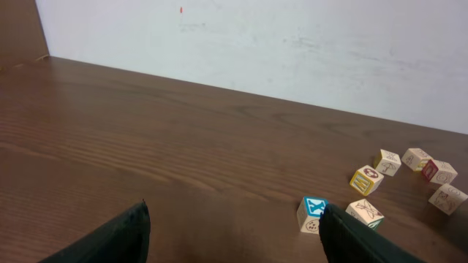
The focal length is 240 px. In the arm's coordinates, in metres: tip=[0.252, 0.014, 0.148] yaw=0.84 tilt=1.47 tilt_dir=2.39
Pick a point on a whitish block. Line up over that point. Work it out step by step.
Whitish block: pixel (360, 209)
Spot straight below the gripper: below the image
Offset right in the image ≈ 0.177 m
Offset up in the image ≈ 0.132 m
Image right, in the arm's axes = (cos(yaw), sin(yaw)) = (cos(0.84), sin(0.84)) = (0.667, 0.745)
Image up, in the arm's axes = (-sin(yaw), cos(yaw)) = (-0.745, 0.667)
Move = offset right × image right + offset up × image up = 0.177 × (0.667, 0.745) + 0.132 × (-0.745, 0.667) = (0.020, 0.220) m
New position = tip + move = (0.252, 0.014) + (0.020, 0.220) = (0.272, 0.234) m
Distance to move = √(0.020² + 0.220²) = 0.221 m
Lined up already (within 0.02 m)? 0.221 ≥ 0.02, so no
